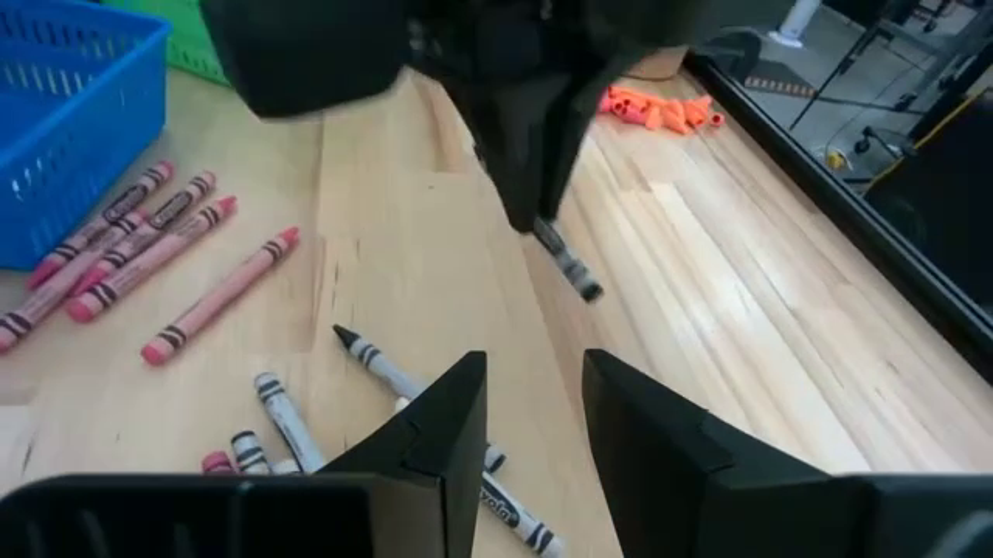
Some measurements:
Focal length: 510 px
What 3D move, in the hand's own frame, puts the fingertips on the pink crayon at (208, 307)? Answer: Left: 5.2 inches, down: 1.1 inches, forward: 3.9 inches.
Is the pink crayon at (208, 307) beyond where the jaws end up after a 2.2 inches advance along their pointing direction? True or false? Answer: True.
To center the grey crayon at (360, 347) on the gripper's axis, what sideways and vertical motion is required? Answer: Left: 2.7 inches, down: 1.8 inches.
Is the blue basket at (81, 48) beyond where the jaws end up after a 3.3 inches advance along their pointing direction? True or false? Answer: True.
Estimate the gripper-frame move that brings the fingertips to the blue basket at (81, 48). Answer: Left: 9.2 inches, up: 3.1 inches, forward: 7.8 inches.
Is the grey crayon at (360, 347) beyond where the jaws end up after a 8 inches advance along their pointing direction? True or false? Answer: False.
